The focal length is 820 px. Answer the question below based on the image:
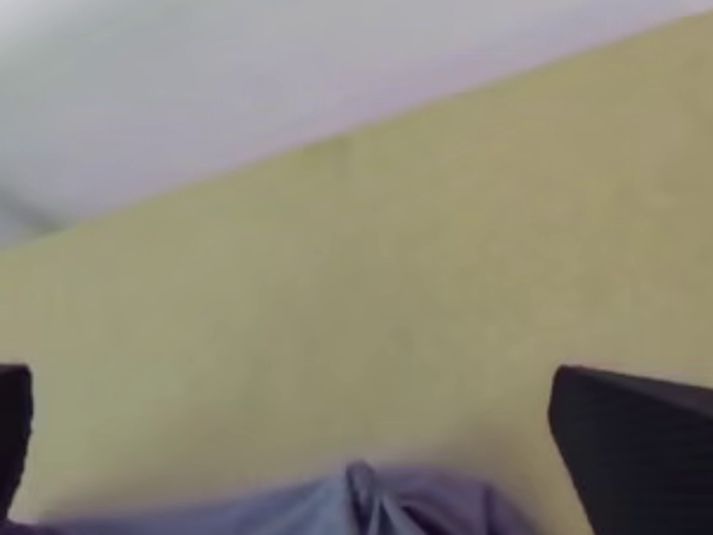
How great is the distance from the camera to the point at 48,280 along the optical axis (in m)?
0.68

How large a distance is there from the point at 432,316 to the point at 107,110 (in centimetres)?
37.2

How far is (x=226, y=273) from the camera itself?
1.821 ft

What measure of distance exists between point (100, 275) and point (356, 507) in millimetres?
346

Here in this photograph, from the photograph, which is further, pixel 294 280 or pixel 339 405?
pixel 294 280

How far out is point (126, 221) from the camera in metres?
0.65

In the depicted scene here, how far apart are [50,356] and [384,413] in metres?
0.33

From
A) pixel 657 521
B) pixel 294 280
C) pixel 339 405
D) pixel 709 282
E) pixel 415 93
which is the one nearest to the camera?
pixel 657 521

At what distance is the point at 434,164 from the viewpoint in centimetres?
48.9

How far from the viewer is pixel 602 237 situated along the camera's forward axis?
1.336 feet

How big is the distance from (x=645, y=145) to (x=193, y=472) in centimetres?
33.4

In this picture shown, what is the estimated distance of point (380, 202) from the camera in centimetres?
50.2

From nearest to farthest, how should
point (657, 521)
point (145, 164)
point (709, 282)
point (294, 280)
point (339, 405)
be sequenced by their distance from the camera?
point (657, 521) < point (709, 282) < point (339, 405) < point (294, 280) < point (145, 164)

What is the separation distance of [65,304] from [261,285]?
0.22 meters

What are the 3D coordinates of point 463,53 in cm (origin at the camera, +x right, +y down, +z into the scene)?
(8.1, -15.9, 59.1)

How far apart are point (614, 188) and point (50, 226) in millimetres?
638

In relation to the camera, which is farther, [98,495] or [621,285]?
[98,495]

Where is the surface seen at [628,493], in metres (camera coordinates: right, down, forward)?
(0.032, 0.027, 0.090)

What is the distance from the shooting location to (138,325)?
58.8 cm

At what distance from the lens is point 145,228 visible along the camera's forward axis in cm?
62.9

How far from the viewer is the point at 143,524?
1.616ft

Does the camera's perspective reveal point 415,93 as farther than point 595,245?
Yes

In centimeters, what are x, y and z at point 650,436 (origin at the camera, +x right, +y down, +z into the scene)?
(3.2, 1.9, 8.5)
